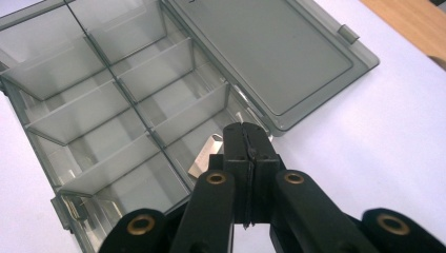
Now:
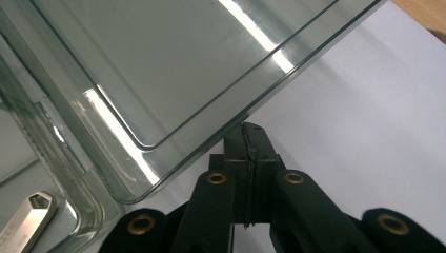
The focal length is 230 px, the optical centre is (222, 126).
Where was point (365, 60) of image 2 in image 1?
[388, 73]
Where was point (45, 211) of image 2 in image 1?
[220, 143]
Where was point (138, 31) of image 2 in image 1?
[252, 51]
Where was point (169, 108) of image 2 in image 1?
[275, 95]
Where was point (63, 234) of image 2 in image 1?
hidden
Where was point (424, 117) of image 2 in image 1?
[425, 108]
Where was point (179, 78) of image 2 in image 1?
[278, 79]
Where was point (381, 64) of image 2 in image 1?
[398, 76]
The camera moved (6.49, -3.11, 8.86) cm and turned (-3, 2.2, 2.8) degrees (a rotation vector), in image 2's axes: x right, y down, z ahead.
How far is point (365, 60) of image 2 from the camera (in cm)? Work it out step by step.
Same point in image 1: (388, 73)
Lens distortion: small
Corrected for the turn = (388, 73) rotated by (3, -2.2, -2.8) degrees = (374, 54)
Disparity in x = 374 - 365 = 9 px, too small to triangulate
Estimated depth ≈ 13.3 cm
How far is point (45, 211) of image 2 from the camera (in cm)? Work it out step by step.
Same point in image 1: (220, 143)
Lens distortion: small
Corrected for the turn = (220, 143) rotated by (3, -2.2, -2.8) degrees = (212, 131)
Disparity in x = 212 - 45 = 167 px
Pixels from centre = 212 - 222 = -10 px
Depth = (focal length · move right - pixels from centre · move ahead) / disparity = (230 · 6.49 - (-10) · 8.86) / 167 = (1492.7 - (-88.6)) / 167 = 1581.3 / 167 = 9.5 cm
